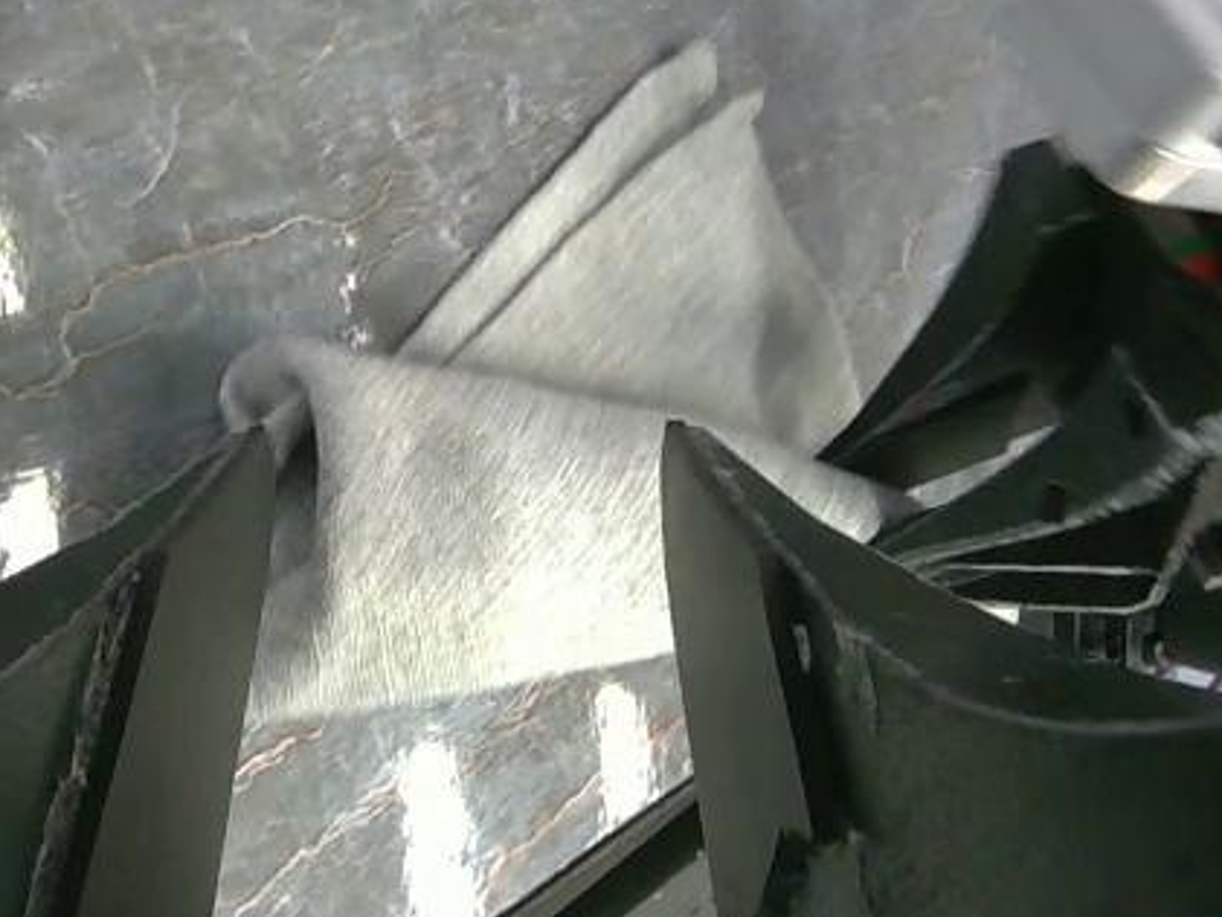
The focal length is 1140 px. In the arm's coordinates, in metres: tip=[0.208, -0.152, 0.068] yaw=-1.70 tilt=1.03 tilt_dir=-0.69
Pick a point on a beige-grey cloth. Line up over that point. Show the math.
Beige-grey cloth: at (483, 549)
Spot straight below the gripper: (231, 405)
Gap right in the picture ≈ 0.039 m
Gap up in the picture ≈ -0.028 m
Picture right, in the arm's axes = (cos(yaw), sin(yaw)) = (cos(-1.70), sin(-1.70)) = (-0.129, -0.992)
Picture up, in the arm's axes = (-sin(yaw), cos(yaw)) = (0.992, -0.129)
Move = gap right * picture right + gap up * picture up = 0.039 * (-0.129, -0.992) + (-0.028) * (0.992, -0.129) = (-0.033, -0.035) m
Target = tip + move = (0.208, -0.152) + (-0.033, -0.035) = (0.175, -0.187) m
Length of the move = sqrt((-0.033)^2 + (-0.035)^2) = 0.048 m
Already lined up (within 0.02 m)? 0.048 >= 0.02, so no
